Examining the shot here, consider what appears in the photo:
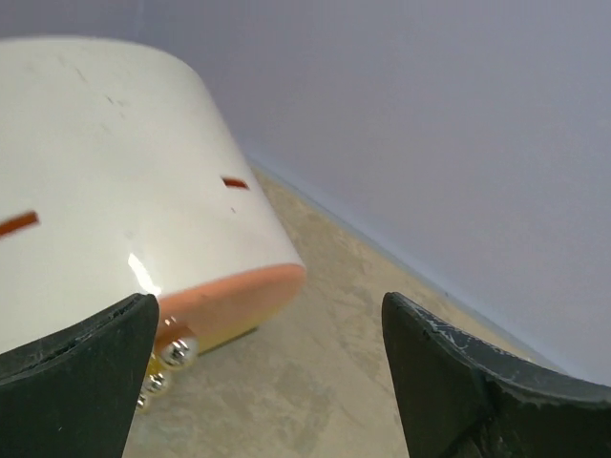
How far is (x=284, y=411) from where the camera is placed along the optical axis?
0.435 metres

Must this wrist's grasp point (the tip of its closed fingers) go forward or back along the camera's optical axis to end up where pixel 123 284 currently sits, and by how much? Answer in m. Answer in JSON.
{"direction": "forward", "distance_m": 0.024}

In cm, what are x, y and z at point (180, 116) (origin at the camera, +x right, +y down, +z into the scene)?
(-7.3, -6.6, 23.8)

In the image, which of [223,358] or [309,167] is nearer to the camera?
[223,358]

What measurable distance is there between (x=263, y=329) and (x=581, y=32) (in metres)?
0.419

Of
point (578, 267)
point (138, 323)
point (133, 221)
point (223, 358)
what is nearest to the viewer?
point (138, 323)

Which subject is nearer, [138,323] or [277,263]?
[138,323]

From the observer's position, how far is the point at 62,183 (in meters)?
0.183

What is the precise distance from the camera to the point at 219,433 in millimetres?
395

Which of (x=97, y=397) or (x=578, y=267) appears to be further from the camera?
(x=578, y=267)

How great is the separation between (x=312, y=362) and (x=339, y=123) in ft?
0.950

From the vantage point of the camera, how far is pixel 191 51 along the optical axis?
508mm

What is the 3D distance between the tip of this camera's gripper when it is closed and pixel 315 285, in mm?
388

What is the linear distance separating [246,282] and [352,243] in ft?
1.313

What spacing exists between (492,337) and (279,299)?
19.56 inches

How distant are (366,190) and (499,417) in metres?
0.517

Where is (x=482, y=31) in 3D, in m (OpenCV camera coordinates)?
(0.165, -0.185, 0.390)

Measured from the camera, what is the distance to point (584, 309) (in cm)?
59.7

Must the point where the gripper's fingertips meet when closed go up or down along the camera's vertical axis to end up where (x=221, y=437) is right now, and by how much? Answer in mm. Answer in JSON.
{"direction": "down", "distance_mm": 178}

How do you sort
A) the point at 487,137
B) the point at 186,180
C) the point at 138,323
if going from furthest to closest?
the point at 487,137 > the point at 186,180 > the point at 138,323

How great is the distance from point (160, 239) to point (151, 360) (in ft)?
0.224

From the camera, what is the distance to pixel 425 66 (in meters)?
0.430

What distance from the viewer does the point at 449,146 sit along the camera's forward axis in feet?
1.595

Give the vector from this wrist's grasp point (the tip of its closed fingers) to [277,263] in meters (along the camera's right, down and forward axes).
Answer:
(-0.003, -0.006, 0.080)

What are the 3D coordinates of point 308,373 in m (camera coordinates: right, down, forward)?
(0.003, 0.166, 0.470)

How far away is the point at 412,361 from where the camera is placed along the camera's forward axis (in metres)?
0.113

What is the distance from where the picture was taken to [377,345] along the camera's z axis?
20.98 inches
